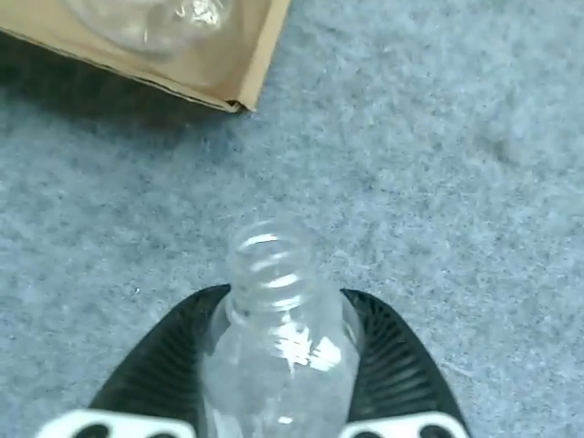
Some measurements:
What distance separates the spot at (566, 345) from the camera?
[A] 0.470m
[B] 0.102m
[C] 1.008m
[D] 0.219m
D

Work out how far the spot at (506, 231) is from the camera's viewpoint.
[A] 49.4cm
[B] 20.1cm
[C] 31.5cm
B

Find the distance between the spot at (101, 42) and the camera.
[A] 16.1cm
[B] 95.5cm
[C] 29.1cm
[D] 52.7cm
A

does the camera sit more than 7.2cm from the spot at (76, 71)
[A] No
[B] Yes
B

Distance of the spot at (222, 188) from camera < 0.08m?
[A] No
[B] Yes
A

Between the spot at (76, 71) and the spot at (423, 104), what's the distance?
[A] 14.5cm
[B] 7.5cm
A

